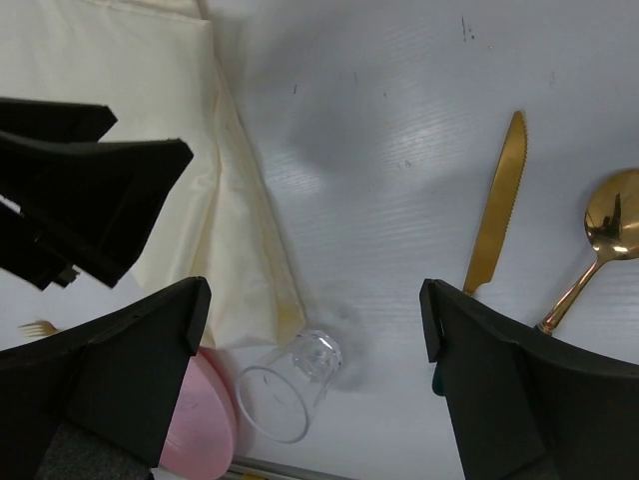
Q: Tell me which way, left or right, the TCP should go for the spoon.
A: right
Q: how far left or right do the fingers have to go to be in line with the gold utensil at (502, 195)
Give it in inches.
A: 4.3 inches to the right
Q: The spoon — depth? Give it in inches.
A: 8.1 inches
